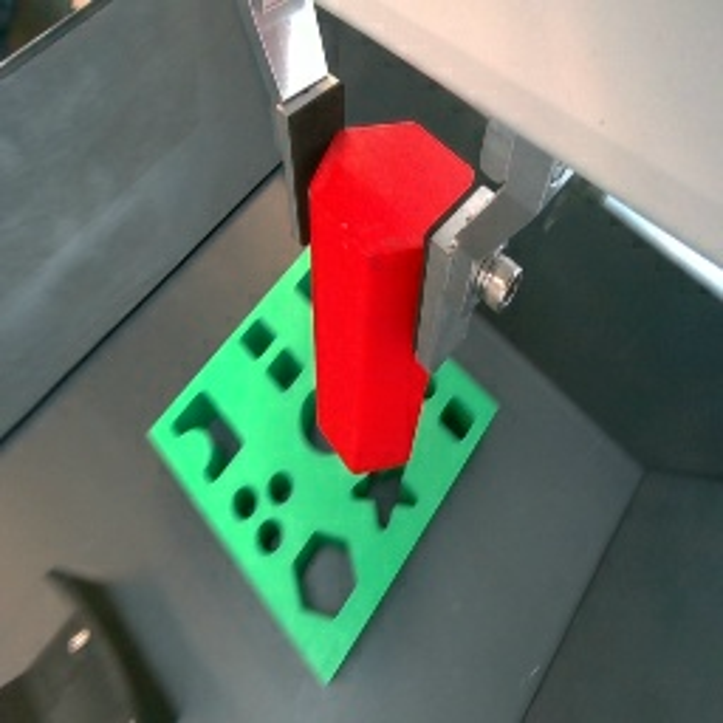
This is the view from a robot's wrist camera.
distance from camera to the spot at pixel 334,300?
14.9 cm
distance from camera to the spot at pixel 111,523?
42.5 cm
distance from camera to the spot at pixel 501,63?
7.2 cm
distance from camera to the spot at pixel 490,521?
41.8 cm
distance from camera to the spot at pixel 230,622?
39.3 cm
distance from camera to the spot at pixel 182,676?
37.9 cm
